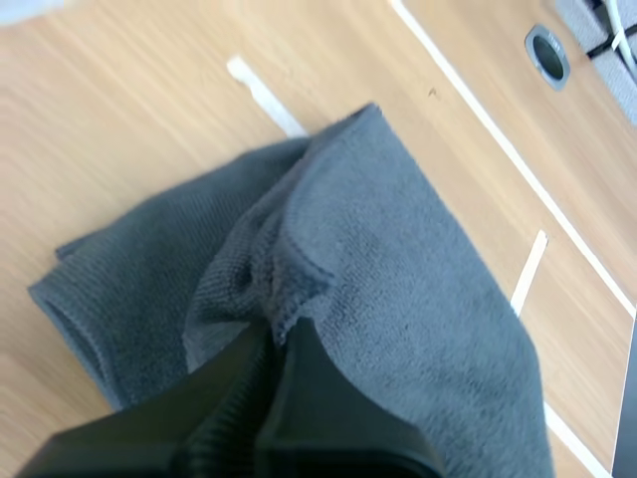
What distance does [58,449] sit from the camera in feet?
0.153

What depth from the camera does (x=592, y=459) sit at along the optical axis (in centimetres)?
28.3

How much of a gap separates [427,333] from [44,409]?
0.527 ft

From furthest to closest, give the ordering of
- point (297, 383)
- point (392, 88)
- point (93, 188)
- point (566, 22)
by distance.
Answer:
point (566, 22), point (392, 88), point (93, 188), point (297, 383)

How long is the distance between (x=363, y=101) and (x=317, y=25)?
5.7 centimetres

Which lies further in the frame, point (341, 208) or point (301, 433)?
point (341, 208)

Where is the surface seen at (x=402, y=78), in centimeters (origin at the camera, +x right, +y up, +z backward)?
(5.6, 11.5, -28.0)

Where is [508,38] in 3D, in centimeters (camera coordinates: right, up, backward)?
(18.2, 19.8, -38.3)

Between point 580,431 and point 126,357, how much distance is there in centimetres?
31.6

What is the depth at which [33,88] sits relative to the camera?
155mm

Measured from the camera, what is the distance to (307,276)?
13.9 centimetres

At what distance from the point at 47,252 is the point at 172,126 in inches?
3.00

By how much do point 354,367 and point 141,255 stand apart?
0.325 ft

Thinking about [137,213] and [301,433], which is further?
[137,213]

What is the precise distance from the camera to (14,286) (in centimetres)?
13.7

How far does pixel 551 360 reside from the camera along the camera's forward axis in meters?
0.288

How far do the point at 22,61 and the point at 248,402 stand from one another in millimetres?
169

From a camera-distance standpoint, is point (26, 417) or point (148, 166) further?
point (148, 166)

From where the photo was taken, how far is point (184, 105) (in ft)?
0.616

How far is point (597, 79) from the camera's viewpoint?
48.0 cm

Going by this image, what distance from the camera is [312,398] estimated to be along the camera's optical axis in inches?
2.65

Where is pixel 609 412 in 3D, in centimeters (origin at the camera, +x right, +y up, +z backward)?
(23.0, -14.3, -31.0)

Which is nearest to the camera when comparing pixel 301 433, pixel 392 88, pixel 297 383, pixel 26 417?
pixel 301 433
